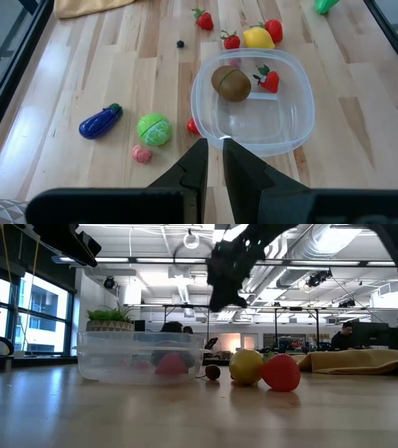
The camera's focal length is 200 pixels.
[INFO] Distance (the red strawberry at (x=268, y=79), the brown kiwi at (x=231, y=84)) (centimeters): 6.5
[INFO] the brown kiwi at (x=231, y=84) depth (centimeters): 31.4
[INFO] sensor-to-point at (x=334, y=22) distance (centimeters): 40.3
